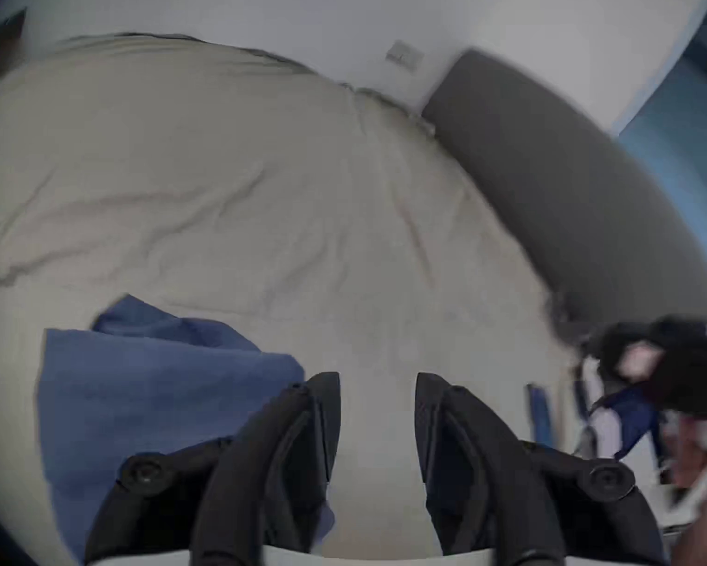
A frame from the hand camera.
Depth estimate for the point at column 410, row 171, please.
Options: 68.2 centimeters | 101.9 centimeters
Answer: 68.2 centimeters
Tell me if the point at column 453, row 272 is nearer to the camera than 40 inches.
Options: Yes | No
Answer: Yes
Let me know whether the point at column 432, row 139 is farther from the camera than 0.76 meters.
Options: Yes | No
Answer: Yes
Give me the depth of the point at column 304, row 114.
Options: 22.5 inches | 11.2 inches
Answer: 22.5 inches
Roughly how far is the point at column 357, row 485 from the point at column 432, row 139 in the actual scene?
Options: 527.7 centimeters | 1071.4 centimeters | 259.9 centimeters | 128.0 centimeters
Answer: 128.0 centimeters
